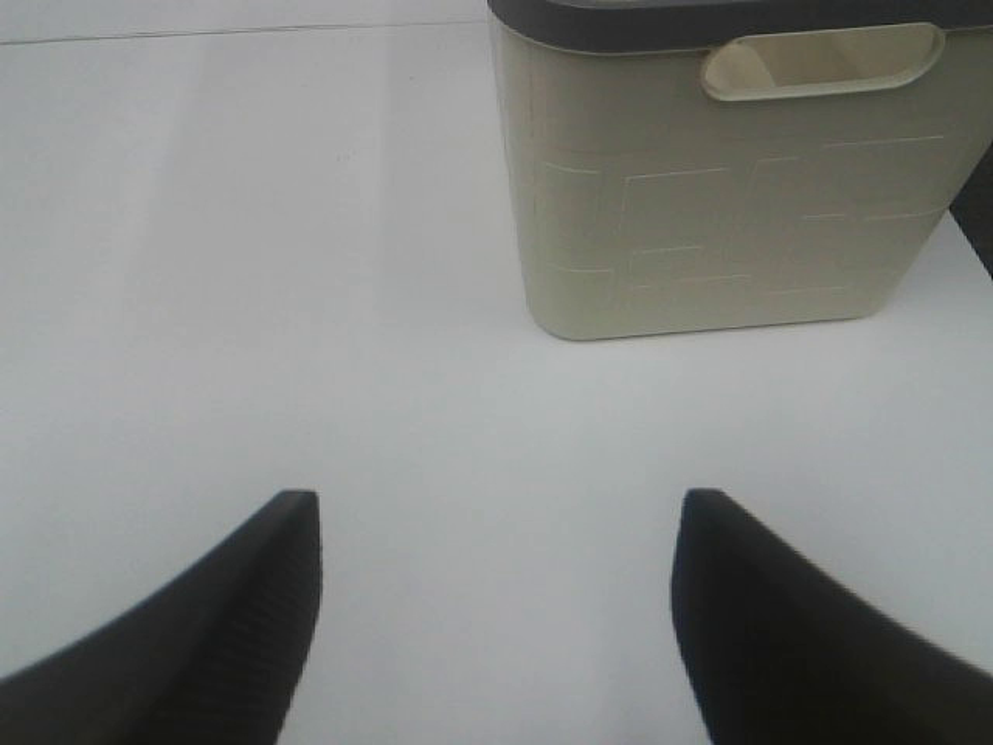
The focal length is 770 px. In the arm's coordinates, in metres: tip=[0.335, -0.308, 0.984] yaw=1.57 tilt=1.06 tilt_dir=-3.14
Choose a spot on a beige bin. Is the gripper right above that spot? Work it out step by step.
Beige bin: at (731, 202)
Spot straight below the gripper: below the image
Offset right in the image ~ 0.111 m
Offset up in the image ~ 0.220 m
Image right, in the arm's axes = (cos(yaw), sin(yaw)) = (cos(1.57), sin(1.57)) = (0.001, 1.000)
Image up, in the arm's axes = (-sin(yaw), cos(yaw)) = (-1.000, 0.001)
Move = offset right * image right + offset up * image up = 0.111 * (0.001, 1.000) + 0.220 * (-1.000, 0.001) = (-0.220, 0.111) m
Target = tip + move = (0.335, -0.308) + (-0.220, 0.111) = (0.115, -0.197) m
Distance to move = sqrt((-0.220)**2 + 0.111**2) = 0.246 m
Lined up (within 0.02 m)? 0.246 >= 0.02, so no
